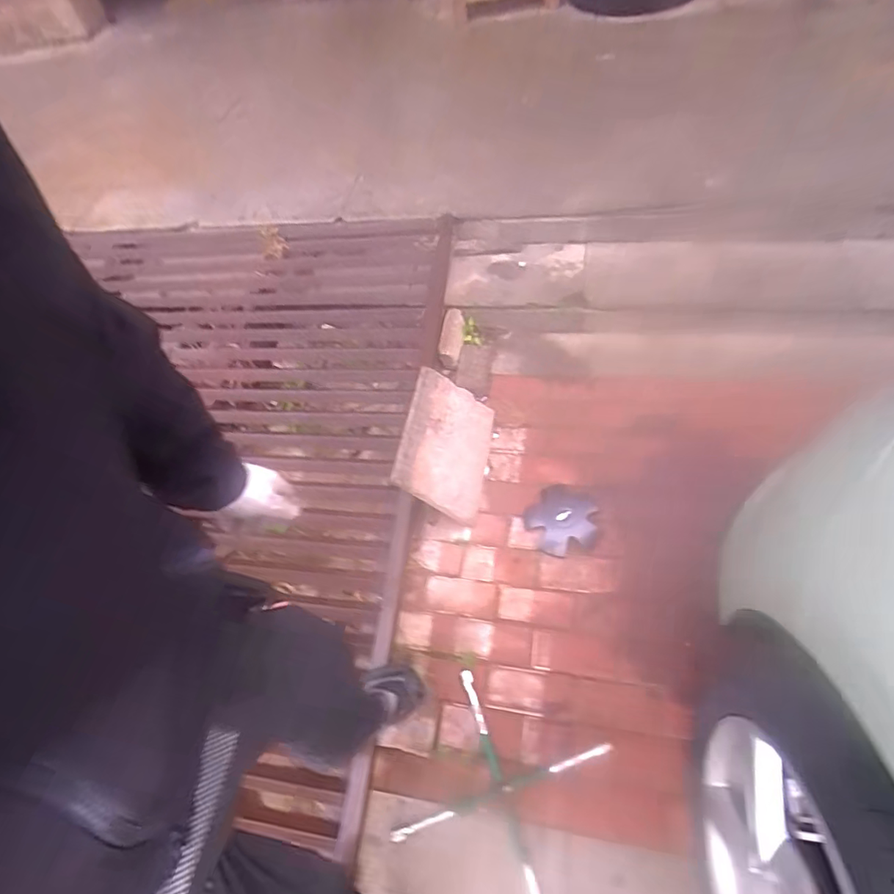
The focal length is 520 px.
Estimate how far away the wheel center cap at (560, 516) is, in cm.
144.6
